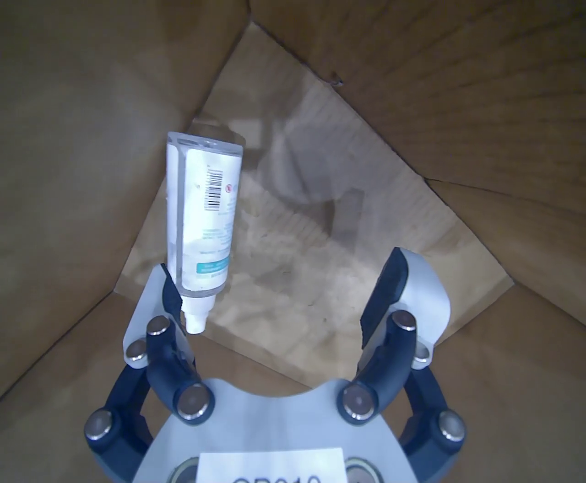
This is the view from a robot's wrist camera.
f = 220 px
Q1. At what distance from the camera does the point at (502, 331) appear? Answer in mm. Digits only.
A1. 178

Q2. For this image, is the camera closer to the point at (485, 326) or not, when compared with the point at (353, 82)?
A2. no

Q3. Between the point at (353, 82) and the point at (196, 127), how far is it? Answer in mm. Digits only.
A3. 92

Q4. The point at (196, 127) vs the point at (393, 274): how much deeper into the scene is the first? Answer in mm. Digits only.
A4. 37

Q5. Looking at this photo, what's the depth of the point at (184, 170)? Answer in mm. Digits only.
A5. 110

